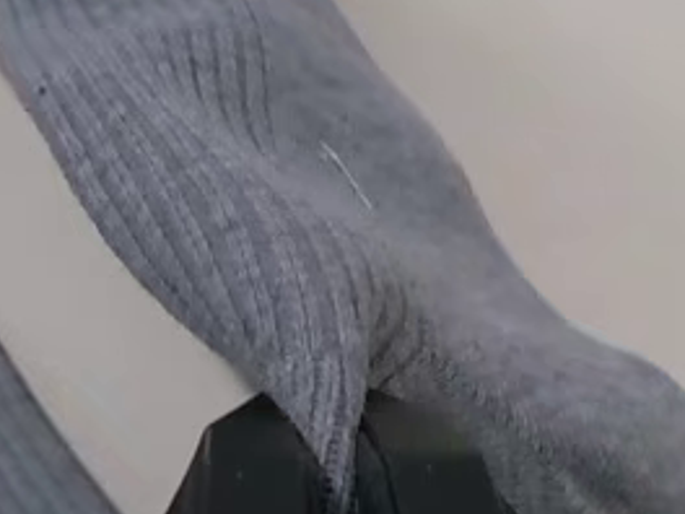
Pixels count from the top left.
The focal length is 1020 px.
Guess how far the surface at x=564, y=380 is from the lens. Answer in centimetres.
12.8 centimetres.
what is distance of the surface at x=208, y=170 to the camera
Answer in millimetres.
111 millimetres.
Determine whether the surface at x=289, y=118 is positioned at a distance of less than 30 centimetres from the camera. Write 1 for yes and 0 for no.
1
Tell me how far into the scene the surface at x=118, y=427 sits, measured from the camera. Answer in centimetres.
16.1 centimetres.
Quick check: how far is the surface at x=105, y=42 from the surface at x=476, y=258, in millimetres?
64 millimetres.
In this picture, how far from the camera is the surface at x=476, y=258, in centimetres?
15.9 centimetres.
